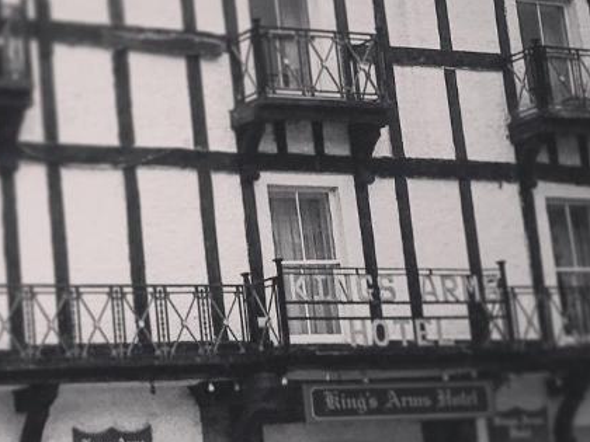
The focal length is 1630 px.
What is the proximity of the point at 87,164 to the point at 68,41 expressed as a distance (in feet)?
2.77

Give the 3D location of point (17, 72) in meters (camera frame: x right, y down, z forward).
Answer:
(-1.75, -0.94, 10.21)

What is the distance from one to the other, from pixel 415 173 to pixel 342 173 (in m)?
0.64

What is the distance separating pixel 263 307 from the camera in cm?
1123

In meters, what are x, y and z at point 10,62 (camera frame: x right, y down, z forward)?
(-1.79, -1.00, 10.18)

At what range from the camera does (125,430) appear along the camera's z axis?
10762mm

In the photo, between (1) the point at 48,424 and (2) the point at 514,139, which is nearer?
(1) the point at 48,424

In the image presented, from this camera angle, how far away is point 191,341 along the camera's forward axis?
11.0 meters

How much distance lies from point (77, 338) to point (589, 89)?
4846mm

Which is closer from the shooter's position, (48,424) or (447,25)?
(48,424)

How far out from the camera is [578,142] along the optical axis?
13.1 meters

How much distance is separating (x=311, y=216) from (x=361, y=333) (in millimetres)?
933

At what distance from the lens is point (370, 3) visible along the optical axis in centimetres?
1243

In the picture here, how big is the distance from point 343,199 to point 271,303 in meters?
1.12

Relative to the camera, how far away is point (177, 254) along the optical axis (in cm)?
1116

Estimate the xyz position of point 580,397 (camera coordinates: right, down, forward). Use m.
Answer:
(2.11, 1.31, 12.39)

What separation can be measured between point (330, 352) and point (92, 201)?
6.27 ft

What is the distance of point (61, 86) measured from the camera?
10789 mm

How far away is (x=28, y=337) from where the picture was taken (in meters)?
10.2

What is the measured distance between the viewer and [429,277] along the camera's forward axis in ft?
40.0

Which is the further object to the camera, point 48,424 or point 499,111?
point 499,111
